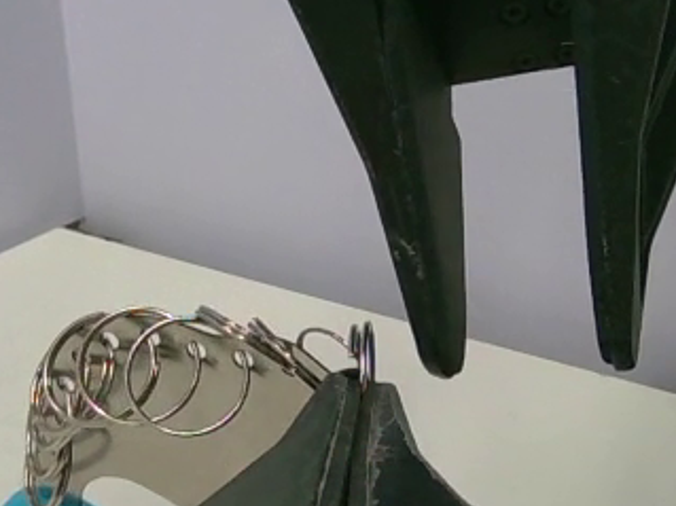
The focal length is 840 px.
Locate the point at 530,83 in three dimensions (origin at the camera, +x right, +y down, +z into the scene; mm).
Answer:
(156, -136, 673)

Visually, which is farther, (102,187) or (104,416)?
(102,187)

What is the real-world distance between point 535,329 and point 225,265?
1.102ft

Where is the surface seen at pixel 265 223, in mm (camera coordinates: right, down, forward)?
(-71, -29, 851)

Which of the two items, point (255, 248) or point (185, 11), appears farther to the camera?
point (255, 248)

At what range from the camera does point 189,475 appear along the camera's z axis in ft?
0.559

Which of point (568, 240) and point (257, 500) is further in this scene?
point (568, 240)

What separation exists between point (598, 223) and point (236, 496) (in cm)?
7.8

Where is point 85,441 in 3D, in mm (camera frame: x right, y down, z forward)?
(-52, 39, 172)

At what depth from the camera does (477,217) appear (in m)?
0.737

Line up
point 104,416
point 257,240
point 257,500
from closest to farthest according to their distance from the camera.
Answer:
point 257,500, point 104,416, point 257,240

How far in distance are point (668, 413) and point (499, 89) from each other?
0.961 feet

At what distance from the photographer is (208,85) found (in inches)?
32.52

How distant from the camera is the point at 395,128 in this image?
14.6 cm

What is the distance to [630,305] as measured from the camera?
0.138 m

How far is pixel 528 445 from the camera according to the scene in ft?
1.918

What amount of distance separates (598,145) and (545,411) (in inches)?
20.61

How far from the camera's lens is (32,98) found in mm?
868

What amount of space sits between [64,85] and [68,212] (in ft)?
0.454

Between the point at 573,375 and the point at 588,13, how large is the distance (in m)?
0.579

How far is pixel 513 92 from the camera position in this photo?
681mm

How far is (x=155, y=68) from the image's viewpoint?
84.9 centimetres

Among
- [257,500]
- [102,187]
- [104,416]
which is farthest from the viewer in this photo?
[102,187]
